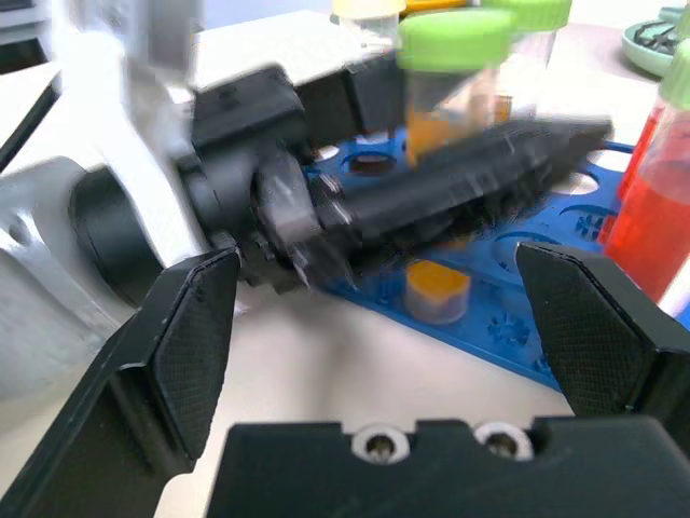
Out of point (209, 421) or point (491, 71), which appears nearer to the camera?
point (209, 421)

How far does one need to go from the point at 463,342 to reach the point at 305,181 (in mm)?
97

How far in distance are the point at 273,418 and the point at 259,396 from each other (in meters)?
0.011

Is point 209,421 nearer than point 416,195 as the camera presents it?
Yes

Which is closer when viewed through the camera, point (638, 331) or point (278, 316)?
point (638, 331)

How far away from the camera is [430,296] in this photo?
0.166 m

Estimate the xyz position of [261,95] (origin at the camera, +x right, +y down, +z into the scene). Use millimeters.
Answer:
(-22, -45, 116)

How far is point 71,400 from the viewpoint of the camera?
57 millimetres

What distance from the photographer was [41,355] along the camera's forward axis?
0.120 metres

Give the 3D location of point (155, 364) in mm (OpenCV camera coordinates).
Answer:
(-27, 15, 62)

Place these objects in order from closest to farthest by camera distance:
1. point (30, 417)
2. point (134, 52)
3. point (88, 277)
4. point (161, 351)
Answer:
point (161, 351), point (134, 52), point (88, 277), point (30, 417)

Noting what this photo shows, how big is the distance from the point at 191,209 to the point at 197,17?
1.73 inches

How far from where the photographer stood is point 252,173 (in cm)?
10.9

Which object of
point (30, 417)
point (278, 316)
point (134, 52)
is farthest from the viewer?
point (278, 316)

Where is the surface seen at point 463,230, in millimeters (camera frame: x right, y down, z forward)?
(32, -7, 110)

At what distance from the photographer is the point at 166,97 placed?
0.104m

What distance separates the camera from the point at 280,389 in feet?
0.533

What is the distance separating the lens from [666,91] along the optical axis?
0.108 m

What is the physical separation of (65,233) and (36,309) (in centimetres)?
2.3

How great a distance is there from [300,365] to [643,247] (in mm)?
124

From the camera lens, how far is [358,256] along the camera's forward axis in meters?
0.109

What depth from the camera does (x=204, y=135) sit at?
0.360 feet

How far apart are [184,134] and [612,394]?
0.354 feet
